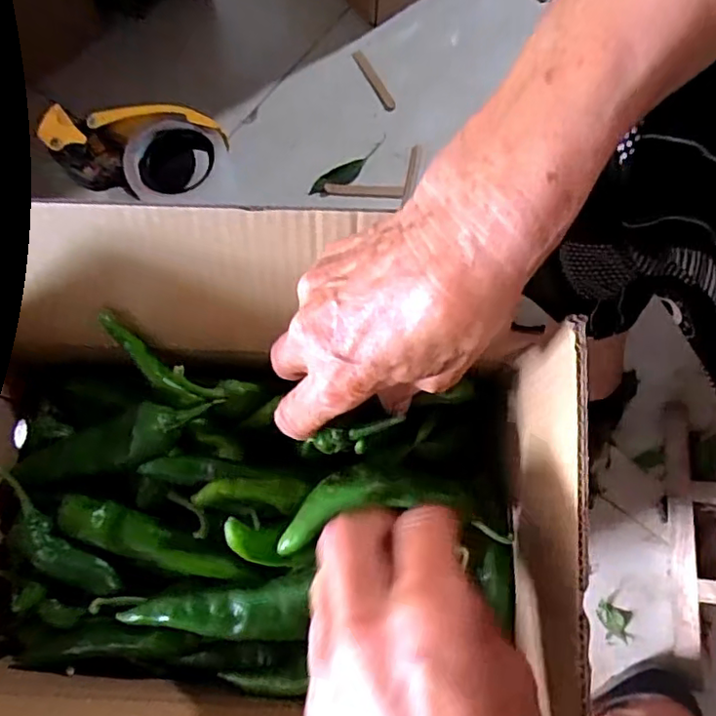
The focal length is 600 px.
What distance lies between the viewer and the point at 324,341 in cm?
23.9

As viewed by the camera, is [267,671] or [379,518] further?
[267,671]

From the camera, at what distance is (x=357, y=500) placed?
281mm

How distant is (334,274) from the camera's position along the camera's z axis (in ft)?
0.804

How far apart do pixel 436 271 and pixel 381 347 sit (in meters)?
0.036

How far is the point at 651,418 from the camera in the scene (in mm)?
645

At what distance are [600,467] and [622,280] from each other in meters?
0.291

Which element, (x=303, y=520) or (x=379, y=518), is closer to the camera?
(x=379, y=518)

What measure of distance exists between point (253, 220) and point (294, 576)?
17.6 cm

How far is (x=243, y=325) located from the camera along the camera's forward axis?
1.055ft

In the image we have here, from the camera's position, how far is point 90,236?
0.290m

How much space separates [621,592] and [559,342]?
1.491ft

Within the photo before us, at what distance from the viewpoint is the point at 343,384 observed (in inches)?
9.43

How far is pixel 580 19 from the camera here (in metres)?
0.203

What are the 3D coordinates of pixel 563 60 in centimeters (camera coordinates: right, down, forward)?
(7.0, -10.1, 20.5)

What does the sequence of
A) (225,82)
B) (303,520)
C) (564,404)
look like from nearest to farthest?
(564,404), (303,520), (225,82)

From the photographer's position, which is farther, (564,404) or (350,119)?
(350,119)

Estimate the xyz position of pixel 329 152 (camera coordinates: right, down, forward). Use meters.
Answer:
(-0.036, -0.254, 0.742)

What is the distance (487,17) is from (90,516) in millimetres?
796

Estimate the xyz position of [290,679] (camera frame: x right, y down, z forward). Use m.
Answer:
(-0.034, 0.159, 0.297)

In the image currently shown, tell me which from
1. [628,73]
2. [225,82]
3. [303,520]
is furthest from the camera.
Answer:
[225,82]

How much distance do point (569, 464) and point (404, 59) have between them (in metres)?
0.698

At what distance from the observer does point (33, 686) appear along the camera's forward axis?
12.08 inches
